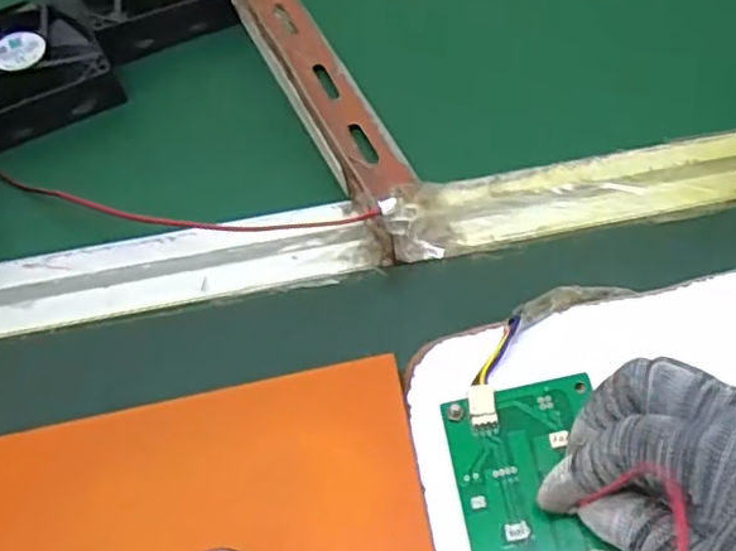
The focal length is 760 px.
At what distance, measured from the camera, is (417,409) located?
0.321 m

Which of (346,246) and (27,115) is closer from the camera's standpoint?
(346,246)

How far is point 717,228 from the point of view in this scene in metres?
0.369

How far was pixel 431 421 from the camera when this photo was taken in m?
0.317

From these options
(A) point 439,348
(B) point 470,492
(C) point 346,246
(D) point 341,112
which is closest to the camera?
(B) point 470,492

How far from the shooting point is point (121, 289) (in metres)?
0.393

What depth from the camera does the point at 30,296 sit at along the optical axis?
15.38 inches

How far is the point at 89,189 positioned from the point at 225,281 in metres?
0.130

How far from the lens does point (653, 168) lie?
387 mm

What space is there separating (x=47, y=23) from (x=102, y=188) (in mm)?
95

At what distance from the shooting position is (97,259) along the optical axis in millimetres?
398

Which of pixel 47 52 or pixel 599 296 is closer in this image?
pixel 599 296

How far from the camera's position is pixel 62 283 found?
1.284 ft

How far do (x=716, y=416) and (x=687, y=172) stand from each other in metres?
0.188

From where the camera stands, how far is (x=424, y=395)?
32.2cm

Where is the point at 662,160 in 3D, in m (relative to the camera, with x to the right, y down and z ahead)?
(0.159, -0.062, 0.389)

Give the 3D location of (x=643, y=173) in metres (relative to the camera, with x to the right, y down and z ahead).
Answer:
(0.148, -0.055, 0.387)

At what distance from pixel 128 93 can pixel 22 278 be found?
13.2 centimetres

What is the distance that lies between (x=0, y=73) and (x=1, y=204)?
2.89 inches

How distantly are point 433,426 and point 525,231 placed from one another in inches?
4.72

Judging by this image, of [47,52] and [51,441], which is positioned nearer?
[51,441]

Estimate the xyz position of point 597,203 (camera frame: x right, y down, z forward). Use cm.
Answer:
(12.1, -3.8, 38.4)

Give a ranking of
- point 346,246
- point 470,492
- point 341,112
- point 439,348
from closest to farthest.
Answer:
point 470,492 < point 439,348 < point 346,246 < point 341,112
